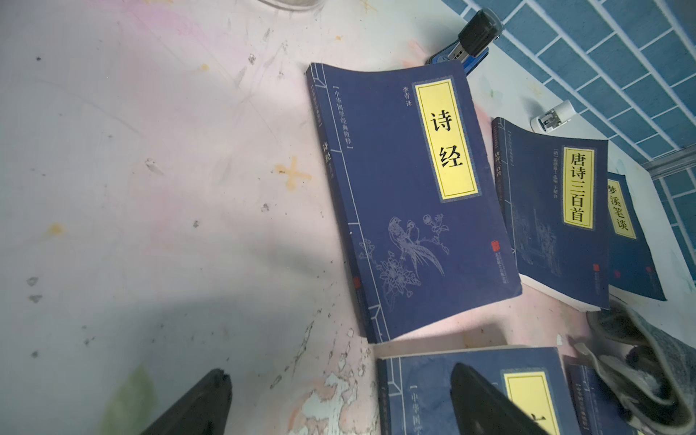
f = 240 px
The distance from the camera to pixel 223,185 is 13.8 centimetres.
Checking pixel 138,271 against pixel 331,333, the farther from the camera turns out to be pixel 331,333.
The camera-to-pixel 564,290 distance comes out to 23.5 centimetres.
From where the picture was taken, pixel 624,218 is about 32.9 centimetres away.
